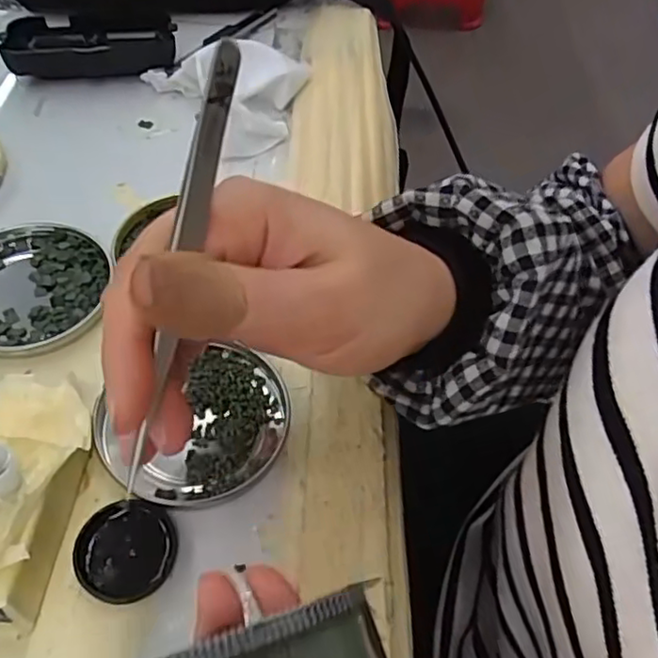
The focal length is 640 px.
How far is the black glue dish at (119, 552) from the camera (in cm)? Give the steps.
Opposite edges: (125, 499), (125, 605)
True size across the view ~ 3.9 cm
Apparent size = 605 - 499 = 106 px
Distance from the camera = focal length * true size / apparent size = 640 * 3.9 / 106 = 23.5 cm
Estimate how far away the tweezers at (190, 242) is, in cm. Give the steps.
Opposite edges: (222, 39), (132, 493)
True size across the view ~ 13.2 cm
Apparent size = sqrt((222 - 132)**2 + (493 - 39)**2) = 463 px
Distance from the camera = focal length * true size / apparent size = 640 * 13.2 / 463 = 18.2 cm
